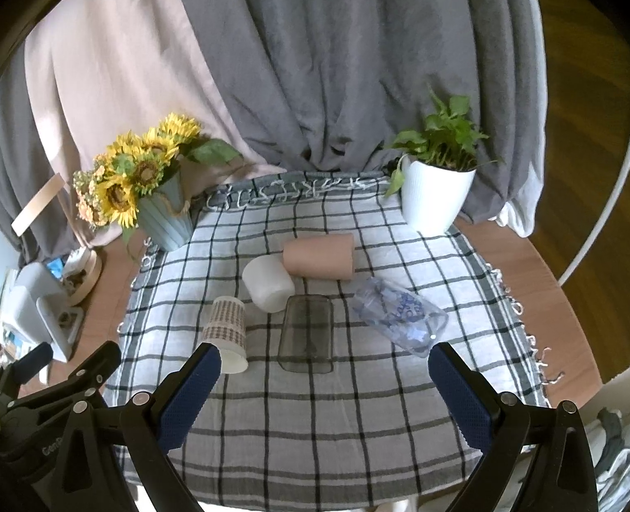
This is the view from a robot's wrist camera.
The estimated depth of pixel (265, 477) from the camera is 21.0cm.
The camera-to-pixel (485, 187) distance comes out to 44.4cm.
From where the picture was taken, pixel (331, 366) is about 31.0cm away.
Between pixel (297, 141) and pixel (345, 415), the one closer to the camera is pixel (345, 415).
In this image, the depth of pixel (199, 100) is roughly 41.4cm.
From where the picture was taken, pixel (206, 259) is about 47.0cm away.
